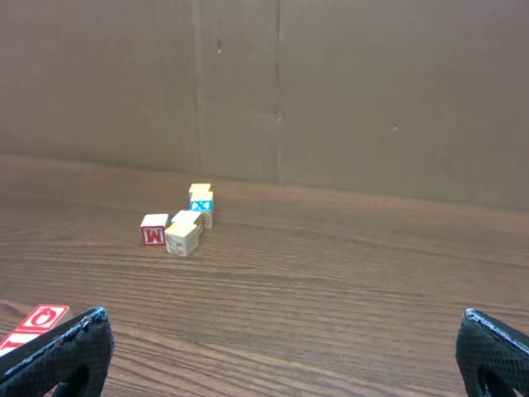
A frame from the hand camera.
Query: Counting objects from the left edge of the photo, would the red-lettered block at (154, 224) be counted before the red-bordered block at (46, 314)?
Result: no
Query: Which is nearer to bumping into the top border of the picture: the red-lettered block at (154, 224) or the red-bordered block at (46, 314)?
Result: the red-lettered block
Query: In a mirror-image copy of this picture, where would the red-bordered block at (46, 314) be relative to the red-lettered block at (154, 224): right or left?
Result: right
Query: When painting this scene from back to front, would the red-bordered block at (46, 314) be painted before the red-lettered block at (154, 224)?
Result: no
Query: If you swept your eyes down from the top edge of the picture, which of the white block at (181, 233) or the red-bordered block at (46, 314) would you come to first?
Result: the white block
